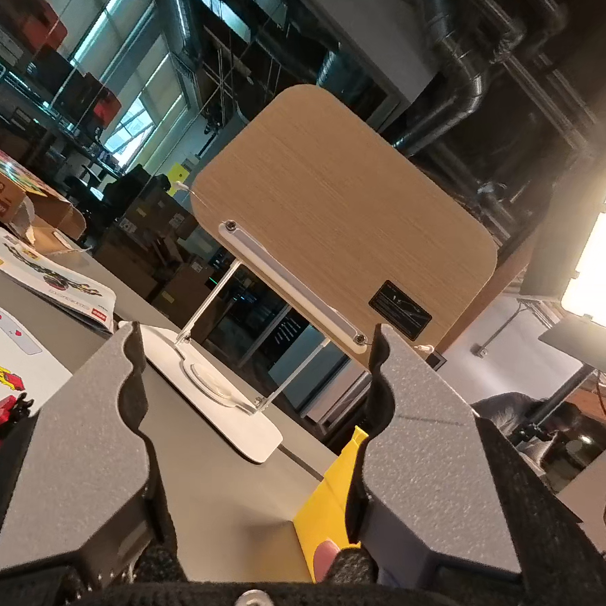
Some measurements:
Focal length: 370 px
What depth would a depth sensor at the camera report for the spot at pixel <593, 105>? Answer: ~288.1 cm
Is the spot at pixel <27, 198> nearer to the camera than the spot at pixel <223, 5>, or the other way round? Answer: the spot at pixel <27, 198>
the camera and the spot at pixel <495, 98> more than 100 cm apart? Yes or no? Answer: yes
